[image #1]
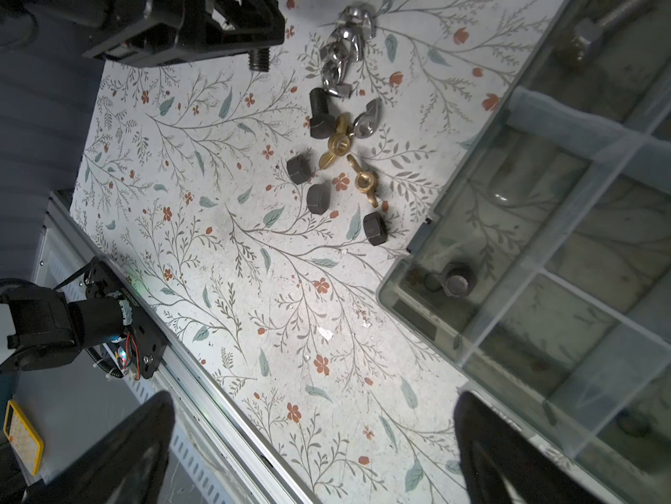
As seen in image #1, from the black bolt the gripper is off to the left.
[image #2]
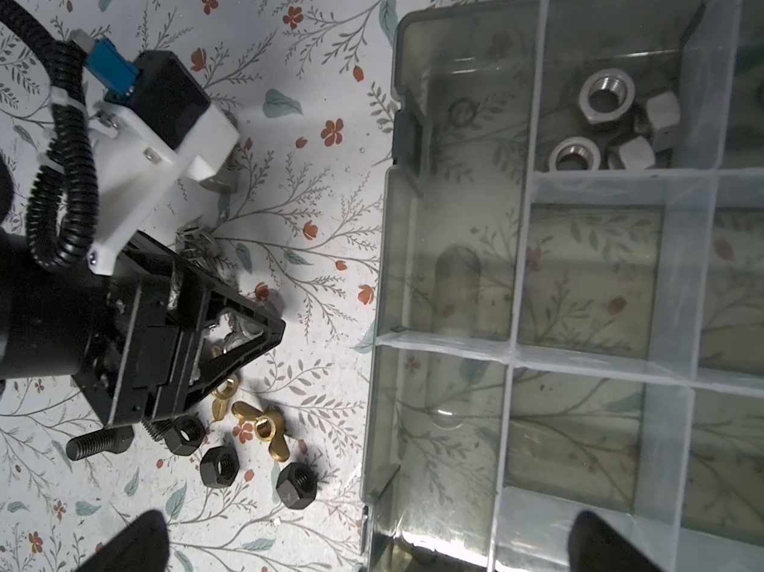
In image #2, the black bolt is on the left.
